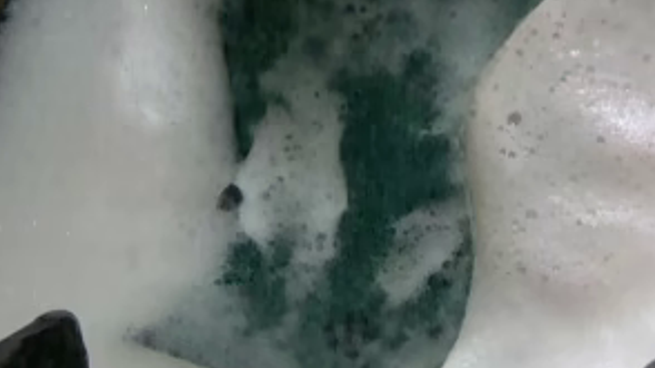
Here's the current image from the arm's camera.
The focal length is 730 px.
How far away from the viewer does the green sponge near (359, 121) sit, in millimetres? Approx. 153 mm.
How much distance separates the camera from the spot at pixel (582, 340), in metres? Approx. 0.170 m.
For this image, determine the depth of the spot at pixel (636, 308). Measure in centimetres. Approx. 16.4 cm.
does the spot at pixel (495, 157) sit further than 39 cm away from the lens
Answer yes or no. No.
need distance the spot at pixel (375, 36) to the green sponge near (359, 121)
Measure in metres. Approx. 0.018 m.
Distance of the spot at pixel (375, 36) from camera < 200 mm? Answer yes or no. Yes.
